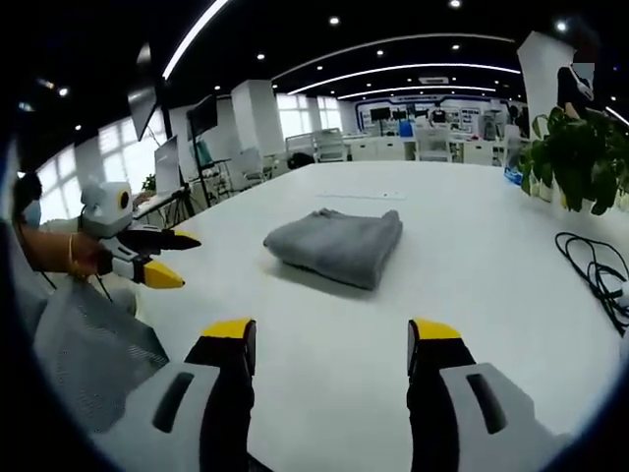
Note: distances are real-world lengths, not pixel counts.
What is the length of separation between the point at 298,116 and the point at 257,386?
660.6 centimetres

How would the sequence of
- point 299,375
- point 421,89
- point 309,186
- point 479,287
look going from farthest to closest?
point 421,89 > point 309,186 > point 479,287 > point 299,375

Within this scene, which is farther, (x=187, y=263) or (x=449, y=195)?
(x=449, y=195)

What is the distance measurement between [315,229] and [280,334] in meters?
0.176

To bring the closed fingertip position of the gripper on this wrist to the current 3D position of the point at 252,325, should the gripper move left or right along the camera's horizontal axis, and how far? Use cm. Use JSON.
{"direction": "left", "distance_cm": 5.0}

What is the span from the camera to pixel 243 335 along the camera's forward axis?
3.31 inches

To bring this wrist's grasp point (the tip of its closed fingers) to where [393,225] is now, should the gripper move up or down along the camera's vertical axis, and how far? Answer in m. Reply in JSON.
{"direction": "up", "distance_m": 0.062}

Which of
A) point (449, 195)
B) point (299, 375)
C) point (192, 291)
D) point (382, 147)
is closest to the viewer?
point (299, 375)

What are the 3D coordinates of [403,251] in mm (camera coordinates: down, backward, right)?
(34, -318, 127)

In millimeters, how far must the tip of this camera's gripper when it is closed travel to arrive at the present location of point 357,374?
86

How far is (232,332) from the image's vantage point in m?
0.085

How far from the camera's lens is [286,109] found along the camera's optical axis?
17.563 ft

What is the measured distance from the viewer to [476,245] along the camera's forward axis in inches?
11.32

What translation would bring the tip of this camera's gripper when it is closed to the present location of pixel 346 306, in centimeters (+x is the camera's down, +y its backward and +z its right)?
(3.7, -11.2, 1.5)

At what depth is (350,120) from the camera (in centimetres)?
607.2

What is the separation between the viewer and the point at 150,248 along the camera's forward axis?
217 mm

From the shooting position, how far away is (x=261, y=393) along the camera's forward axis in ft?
0.478

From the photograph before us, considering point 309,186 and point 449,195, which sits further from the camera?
point 309,186

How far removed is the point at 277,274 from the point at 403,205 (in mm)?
342

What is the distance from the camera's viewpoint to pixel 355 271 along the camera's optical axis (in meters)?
0.250

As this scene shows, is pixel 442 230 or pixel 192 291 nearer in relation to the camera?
pixel 192 291

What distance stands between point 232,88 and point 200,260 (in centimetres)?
533.6

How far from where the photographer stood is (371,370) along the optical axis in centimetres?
15.8

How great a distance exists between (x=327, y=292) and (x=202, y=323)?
0.184 m

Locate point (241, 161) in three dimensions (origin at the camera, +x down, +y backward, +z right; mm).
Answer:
(-1283, -3567, -1572)

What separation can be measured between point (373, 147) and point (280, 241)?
2724mm

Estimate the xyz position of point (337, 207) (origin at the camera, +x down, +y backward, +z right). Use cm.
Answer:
(-5.6, -53.1, 3.3)
